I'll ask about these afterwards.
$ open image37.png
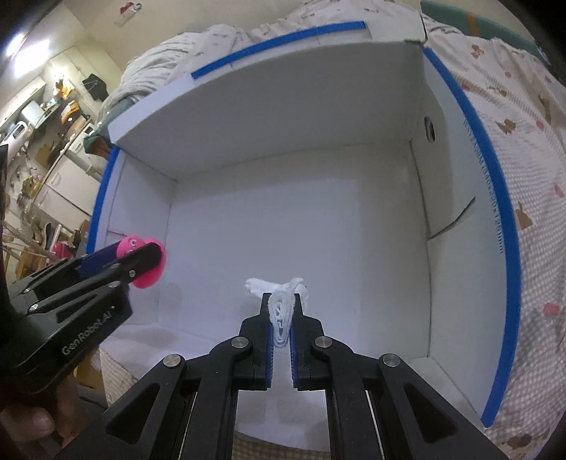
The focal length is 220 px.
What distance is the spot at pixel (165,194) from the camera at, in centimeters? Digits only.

28.3

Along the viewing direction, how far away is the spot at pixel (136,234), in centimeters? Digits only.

23.5

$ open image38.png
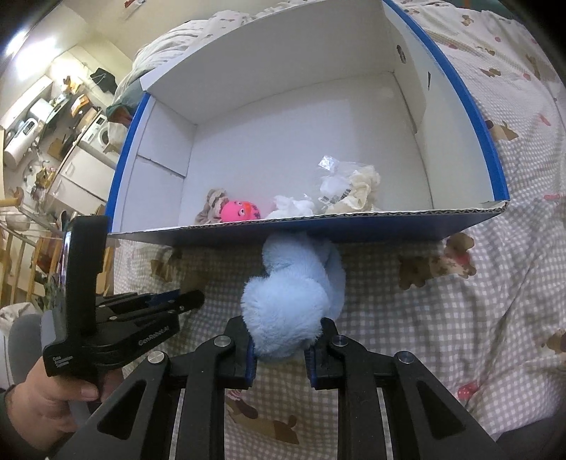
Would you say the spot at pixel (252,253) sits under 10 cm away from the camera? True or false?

False

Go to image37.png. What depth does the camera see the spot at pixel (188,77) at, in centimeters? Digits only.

30.4

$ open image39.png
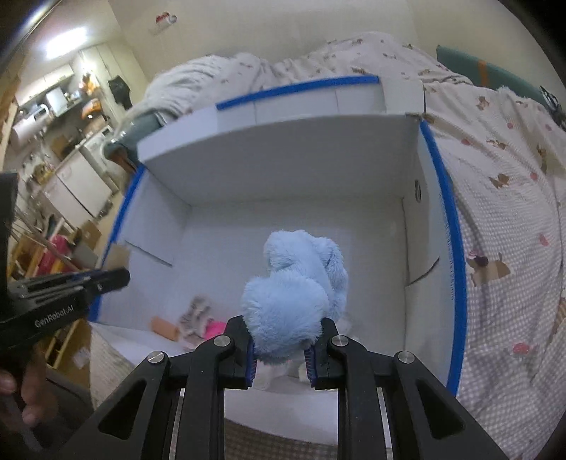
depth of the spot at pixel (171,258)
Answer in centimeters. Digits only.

31.0

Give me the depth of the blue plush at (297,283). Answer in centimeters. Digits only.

9.8

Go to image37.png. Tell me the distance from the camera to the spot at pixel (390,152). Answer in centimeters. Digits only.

19.0

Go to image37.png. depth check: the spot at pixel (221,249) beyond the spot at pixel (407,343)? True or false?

True

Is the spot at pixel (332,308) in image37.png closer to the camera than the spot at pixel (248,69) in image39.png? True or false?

True

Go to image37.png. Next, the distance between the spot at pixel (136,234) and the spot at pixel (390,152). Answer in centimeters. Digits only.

31.4

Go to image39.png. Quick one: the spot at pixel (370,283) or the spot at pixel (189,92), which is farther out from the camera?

spot at pixel (189,92)

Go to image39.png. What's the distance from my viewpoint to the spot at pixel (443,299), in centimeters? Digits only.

10.5

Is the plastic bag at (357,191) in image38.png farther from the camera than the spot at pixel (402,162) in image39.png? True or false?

False

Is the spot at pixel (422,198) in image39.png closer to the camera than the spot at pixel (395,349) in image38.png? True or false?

False

